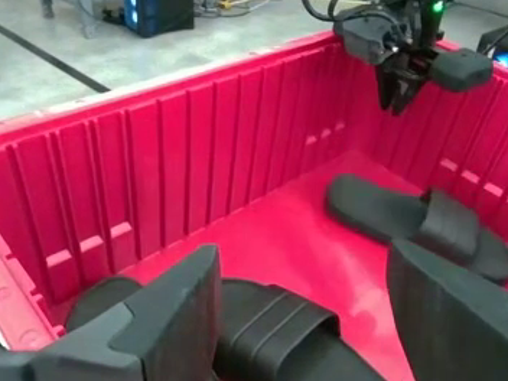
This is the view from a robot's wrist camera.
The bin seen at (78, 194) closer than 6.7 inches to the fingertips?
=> No
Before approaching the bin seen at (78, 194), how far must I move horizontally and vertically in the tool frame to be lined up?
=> 6.8 inches left, then 3.6 inches down
